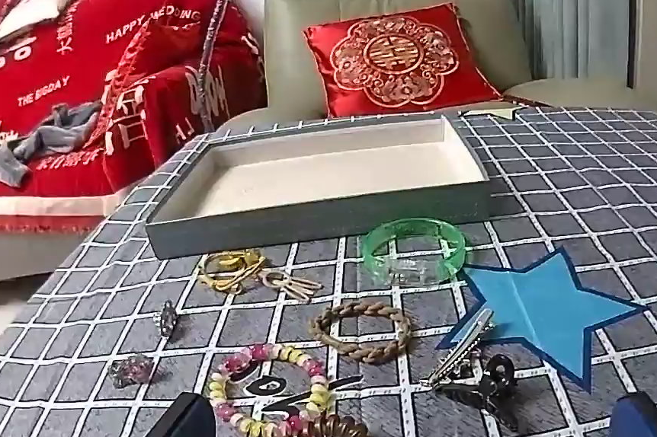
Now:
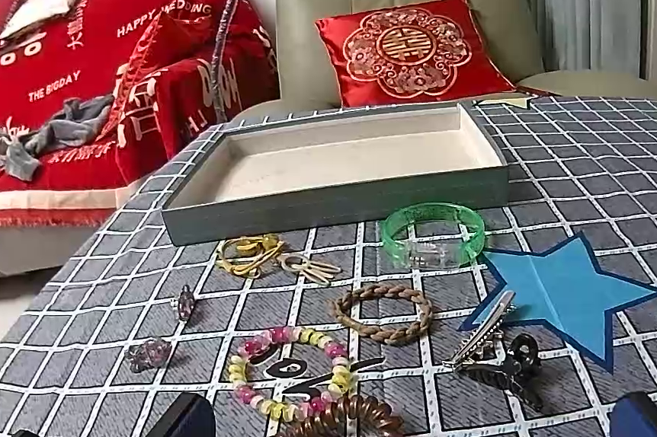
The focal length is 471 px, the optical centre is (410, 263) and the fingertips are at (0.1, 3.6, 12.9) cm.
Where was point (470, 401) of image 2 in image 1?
[447, 420]
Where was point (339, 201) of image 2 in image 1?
[321, 215]
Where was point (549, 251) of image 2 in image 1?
[530, 267]
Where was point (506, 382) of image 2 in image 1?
[482, 401]
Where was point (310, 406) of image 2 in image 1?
[288, 424]
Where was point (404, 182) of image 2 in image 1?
[387, 196]
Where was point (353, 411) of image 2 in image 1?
[330, 430]
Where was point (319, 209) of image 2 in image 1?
[302, 224]
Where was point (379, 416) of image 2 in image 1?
[356, 436]
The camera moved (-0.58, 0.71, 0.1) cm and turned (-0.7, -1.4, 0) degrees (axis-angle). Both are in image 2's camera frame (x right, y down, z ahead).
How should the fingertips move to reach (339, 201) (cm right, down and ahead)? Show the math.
Same point in image 1: (321, 215)
Lens distortion: small
With the camera's turn undone = (321, 215) rotated by (0.7, 1.4, 0) degrees = (333, 209)
Parallax in y = 209 - 201 = 8 px, too small to triangulate
Depth ≈ 36.1 cm
Right of the camera ≈ -5.5 cm
Down from the camera ≈ -4.9 cm
Offset = (right, down, depth) - fingertips = (-5.5, -4.9, 36.1) - (0.1, 3.6, 12.9) = (-5.6, -8.5, 23.2) cm
Would the fingertips close on that exact spot? no
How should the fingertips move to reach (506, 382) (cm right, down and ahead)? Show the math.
Same point in image 1: (482, 401)
Lens distortion: too large to triangulate
Depth ≈ 22.3 cm
Right of the camera ≈ 4.7 cm
Down from the camera ≈ 5.8 cm
Offset = (right, down, depth) - fingertips = (4.7, 5.8, 22.3) - (0.1, 3.6, 12.9) = (4.6, 2.2, 9.4) cm
Would the fingertips close on that exact spot? no
